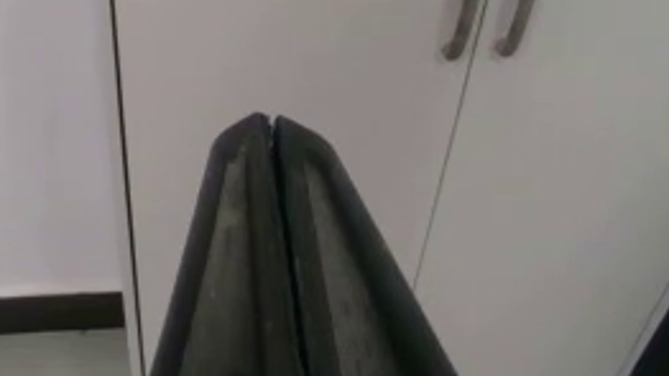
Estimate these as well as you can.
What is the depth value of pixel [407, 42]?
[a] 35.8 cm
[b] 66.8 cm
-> b
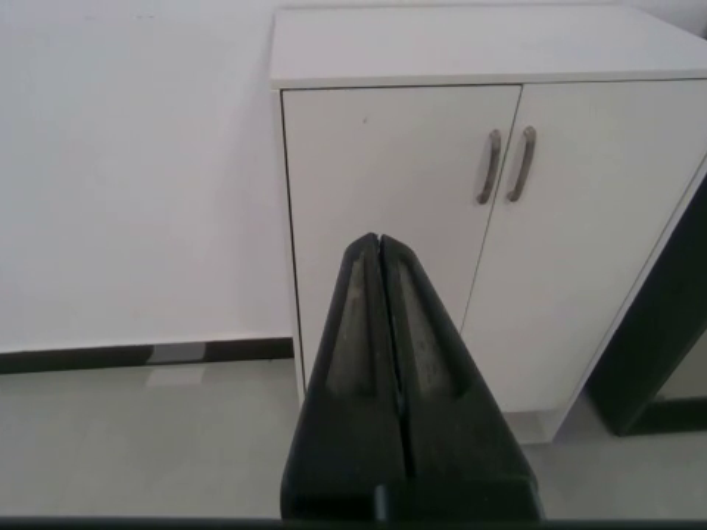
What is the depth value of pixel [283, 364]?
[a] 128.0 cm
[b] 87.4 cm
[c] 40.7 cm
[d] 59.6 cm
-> a
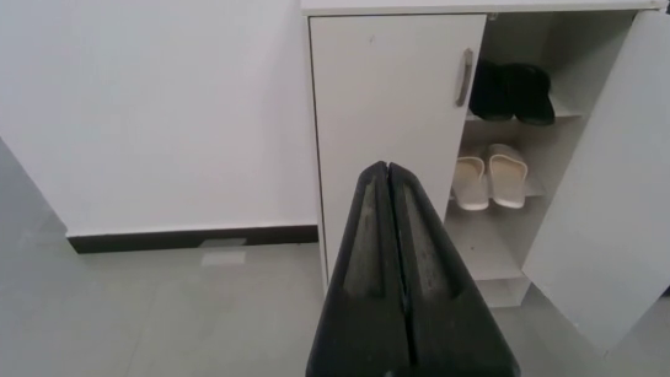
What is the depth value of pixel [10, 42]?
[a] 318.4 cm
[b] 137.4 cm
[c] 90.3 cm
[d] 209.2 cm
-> c
